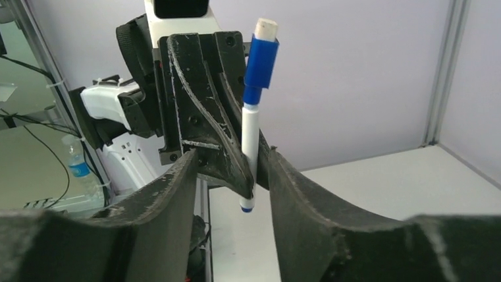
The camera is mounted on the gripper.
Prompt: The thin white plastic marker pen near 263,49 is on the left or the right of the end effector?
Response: right

